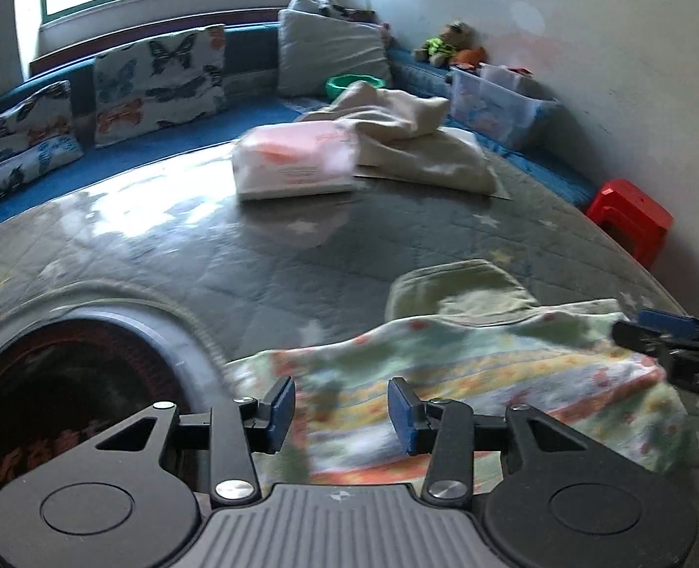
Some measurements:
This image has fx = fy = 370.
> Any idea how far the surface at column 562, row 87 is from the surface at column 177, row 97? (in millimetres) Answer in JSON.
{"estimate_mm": 1669}
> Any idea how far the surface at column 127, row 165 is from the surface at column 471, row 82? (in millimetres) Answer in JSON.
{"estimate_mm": 1393}
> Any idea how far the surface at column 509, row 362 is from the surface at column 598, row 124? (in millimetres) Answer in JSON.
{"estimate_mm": 1509}
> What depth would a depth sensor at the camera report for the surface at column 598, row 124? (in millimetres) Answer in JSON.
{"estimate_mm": 1149}
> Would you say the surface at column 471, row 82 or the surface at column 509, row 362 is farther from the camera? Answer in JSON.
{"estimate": "surface at column 471, row 82"}
